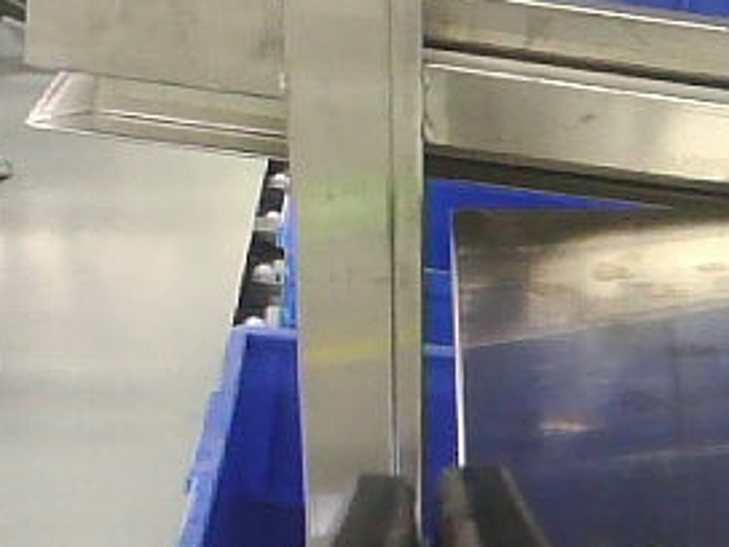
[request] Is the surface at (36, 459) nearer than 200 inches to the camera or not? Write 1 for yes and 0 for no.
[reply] 1
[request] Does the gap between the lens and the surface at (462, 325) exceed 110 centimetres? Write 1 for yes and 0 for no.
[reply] 0
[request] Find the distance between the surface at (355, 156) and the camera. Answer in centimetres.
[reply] about 62.0 centimetres
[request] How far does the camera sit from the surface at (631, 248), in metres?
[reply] about 0.583 metres
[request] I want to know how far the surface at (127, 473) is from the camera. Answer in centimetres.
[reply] about 189.3 centimetres
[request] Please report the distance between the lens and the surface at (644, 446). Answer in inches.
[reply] about 17.2 inches
